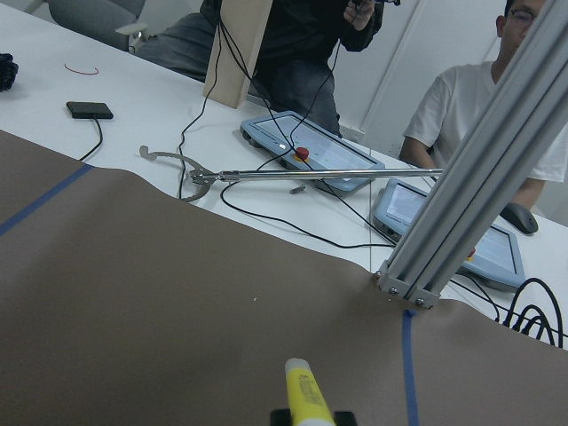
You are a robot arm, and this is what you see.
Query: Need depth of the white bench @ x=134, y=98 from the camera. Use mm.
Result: Roughly 912 millimeters.
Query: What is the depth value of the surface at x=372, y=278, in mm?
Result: 483 millimeters or so.
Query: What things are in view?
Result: Table, brown sheet, metal post, cables, two tablet-like devices, computer mouse, chair, people
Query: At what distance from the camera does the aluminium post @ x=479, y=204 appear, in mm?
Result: The depth is 400 millimeters.
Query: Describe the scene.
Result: A white work table is partly covered by a brown sheet with blue strips on it. A metal post stands at the edge of the sheet, with cables and two blue-grey devices behind it. Two people are on the far side of the table, and a yellow and white object is held at the bottom of the view.
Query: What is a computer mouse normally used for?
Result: It is used to move a pointer and click on things on a computer screen.
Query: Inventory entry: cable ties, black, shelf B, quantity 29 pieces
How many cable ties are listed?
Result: The entry lists 29 pieces.
